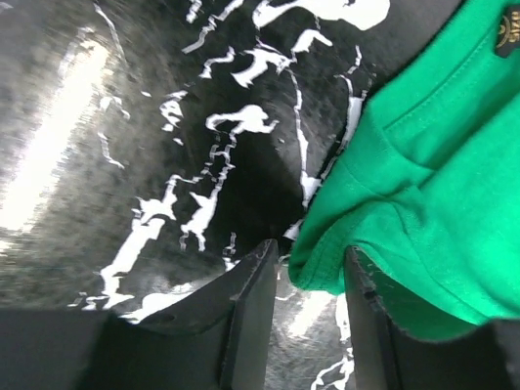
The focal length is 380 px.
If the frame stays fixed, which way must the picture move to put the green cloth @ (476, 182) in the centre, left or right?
left

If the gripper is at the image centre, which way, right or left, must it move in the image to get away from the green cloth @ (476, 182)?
left

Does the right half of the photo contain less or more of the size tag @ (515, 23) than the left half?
more

